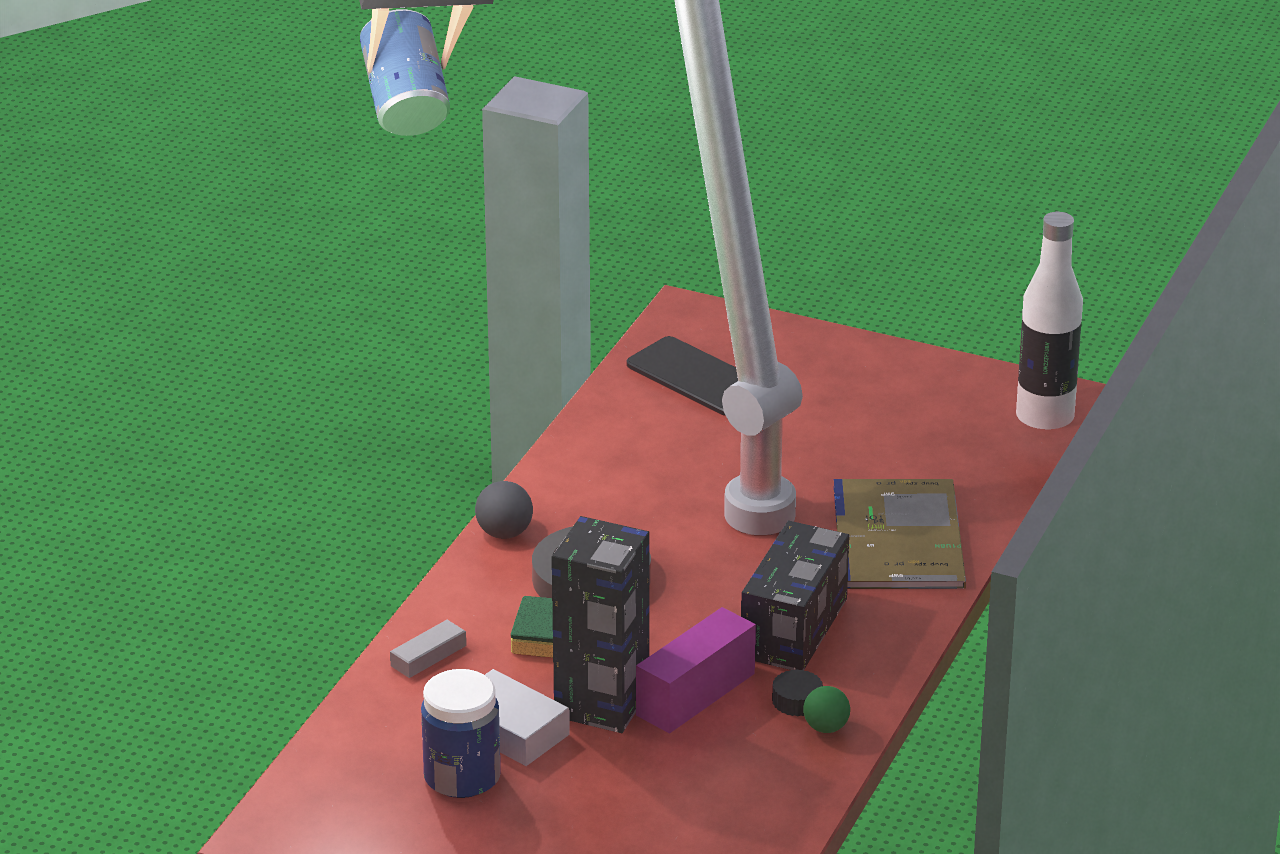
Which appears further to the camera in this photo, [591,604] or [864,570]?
[864,570]

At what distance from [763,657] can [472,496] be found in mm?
1800

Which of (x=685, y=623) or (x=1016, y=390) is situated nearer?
(x=685, y=623)

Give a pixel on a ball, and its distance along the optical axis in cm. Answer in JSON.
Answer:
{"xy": [826, 709], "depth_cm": 345.6}

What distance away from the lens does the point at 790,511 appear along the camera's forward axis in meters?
3.741

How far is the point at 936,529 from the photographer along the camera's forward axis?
12.259 ft

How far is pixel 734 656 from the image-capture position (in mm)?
3519

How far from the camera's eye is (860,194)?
19.780 ft

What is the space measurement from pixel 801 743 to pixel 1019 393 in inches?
23.28

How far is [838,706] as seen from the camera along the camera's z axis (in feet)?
11.347

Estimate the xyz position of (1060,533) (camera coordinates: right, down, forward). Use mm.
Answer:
(320, 81, 2907)

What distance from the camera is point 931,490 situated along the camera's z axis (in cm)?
379.3

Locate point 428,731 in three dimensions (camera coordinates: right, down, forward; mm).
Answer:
(-187, 269, 3373)

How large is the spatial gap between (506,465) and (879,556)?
166.8 centimetres

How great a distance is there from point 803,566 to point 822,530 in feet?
0.203

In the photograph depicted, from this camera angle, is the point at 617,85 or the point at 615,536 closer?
the point at 615,536

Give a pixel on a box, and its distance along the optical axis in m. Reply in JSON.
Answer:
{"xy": [600, 621], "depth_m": 3.421}

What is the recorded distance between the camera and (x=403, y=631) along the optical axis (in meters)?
3.613

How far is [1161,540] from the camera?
3265mm
